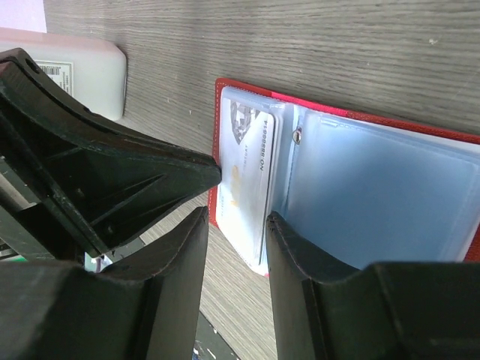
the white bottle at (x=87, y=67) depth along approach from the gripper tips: 17 centimetres
